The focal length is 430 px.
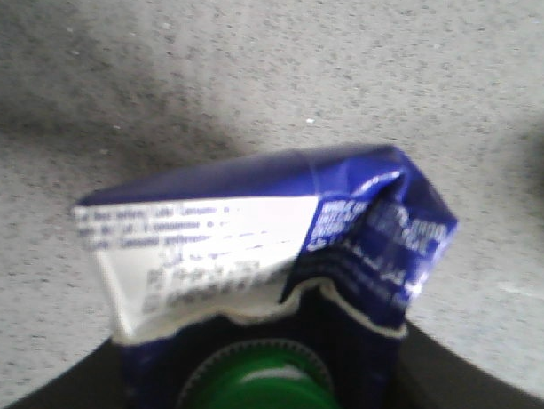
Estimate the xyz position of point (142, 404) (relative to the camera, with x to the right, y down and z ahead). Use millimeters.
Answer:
(-21, 33, 74)

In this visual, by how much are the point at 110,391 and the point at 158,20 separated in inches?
10.05

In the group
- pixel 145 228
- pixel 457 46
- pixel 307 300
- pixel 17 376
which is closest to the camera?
pixel 145 228

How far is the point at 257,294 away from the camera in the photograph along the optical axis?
8.2cm

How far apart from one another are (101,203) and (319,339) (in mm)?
52

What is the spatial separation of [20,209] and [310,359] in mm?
237

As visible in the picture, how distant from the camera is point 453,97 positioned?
303 millimetres

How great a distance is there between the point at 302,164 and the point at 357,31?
24.9cm

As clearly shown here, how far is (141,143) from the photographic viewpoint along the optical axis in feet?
0.89

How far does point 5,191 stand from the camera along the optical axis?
0.26 m

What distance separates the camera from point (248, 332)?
83mm

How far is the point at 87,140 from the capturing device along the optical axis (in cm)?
26.6

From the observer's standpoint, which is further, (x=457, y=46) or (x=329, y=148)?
(x=457, y=46)

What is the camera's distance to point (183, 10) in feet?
0.91

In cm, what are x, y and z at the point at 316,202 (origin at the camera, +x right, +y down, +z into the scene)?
(0.8, 0.0, 7.5)

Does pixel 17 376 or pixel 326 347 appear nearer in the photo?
pixel 326 347

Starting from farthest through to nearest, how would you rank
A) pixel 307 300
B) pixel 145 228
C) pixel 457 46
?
pixel 457 46
pixel 307 300
pixel 145 228

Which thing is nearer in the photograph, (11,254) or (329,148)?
(329,148)

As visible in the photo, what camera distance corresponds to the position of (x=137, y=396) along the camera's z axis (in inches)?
2.87

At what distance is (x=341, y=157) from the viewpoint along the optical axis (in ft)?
0.26

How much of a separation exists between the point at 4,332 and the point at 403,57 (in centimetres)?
30.5

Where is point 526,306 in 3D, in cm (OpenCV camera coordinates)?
(17.7, 7.0, 30.7)

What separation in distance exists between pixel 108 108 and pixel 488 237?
0.872ft
